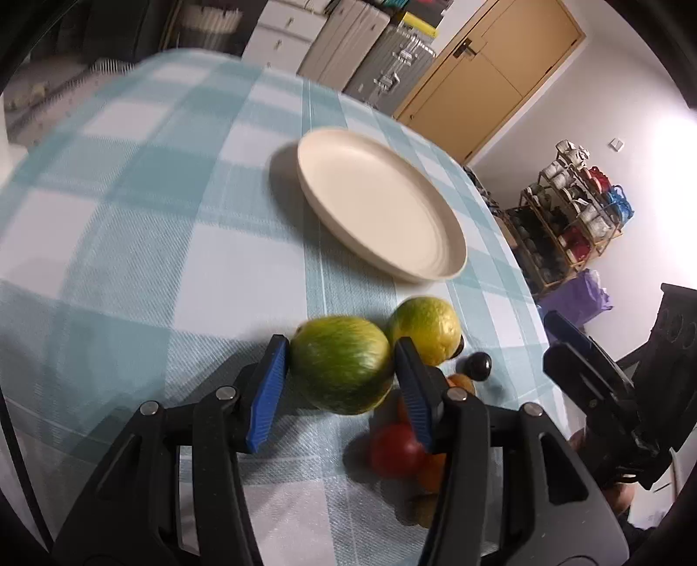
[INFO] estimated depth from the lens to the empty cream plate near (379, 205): 265 millimeters
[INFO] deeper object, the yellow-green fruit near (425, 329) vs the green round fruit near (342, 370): the yellow-green fruit
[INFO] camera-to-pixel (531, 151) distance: 1720 millimeters
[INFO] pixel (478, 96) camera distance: 1712 millimeters
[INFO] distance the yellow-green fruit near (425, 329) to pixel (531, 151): 2488 millimeters
